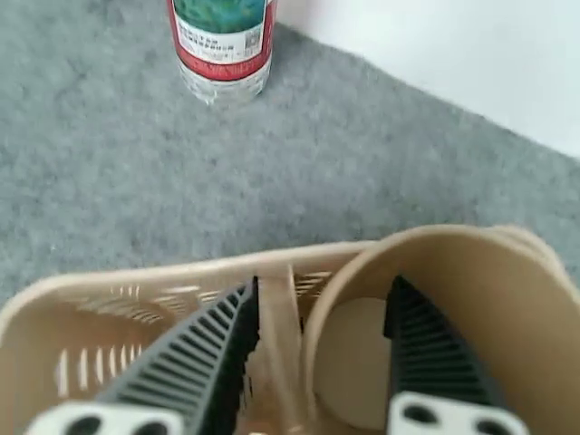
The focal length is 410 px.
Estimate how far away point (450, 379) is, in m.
0.082
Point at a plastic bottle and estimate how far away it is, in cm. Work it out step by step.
Position in the image: (223, 41)
Endpoints: (176, 52), (271, 52)
Size in pixels = 271 − 176 = 95 px
Real size ≈ 5.5 cm
Depth = focal length × real size / size in pixels = 410 × 5.5 / 95 = 23.7 cm
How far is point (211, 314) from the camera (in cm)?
10.7
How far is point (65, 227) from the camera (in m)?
0.246
